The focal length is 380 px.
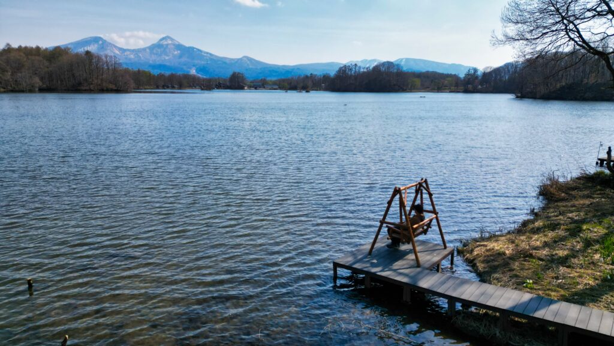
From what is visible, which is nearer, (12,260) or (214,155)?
(12,260)

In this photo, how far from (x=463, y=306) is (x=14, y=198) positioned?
77.7 ft

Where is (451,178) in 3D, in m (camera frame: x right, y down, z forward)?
(10.53, 0.41, 28.00)

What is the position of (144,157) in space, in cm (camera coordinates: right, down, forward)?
(-1437, -135, 3409)

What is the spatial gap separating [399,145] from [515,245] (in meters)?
29.3

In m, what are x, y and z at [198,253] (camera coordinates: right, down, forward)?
(-4.33, 3.18, 15.31)

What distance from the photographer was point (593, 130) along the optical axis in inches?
2173

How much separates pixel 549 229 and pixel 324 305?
35.4 feet

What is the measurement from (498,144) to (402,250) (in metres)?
36.1

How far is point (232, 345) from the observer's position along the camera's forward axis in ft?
32.4

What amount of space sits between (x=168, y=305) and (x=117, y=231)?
7.22 m

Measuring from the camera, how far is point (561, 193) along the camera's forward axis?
73.8 feet

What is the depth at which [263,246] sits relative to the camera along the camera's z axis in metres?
16.1

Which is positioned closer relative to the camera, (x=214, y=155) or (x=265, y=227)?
(x=265, y=227)

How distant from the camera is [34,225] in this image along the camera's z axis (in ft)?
58.6

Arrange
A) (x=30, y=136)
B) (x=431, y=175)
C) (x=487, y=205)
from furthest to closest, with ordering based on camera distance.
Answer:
(x=30, y=136) > (x=431, y=175) > (x=487, y=205)

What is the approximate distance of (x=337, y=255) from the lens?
606 inches

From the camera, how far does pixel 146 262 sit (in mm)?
14438

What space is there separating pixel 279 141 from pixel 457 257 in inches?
1289

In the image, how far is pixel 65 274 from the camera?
1346 cm

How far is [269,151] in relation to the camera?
38.7 m

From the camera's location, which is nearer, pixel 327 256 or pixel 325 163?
pixel 327 256

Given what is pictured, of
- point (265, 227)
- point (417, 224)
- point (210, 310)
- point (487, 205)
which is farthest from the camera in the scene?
point (487, 205)
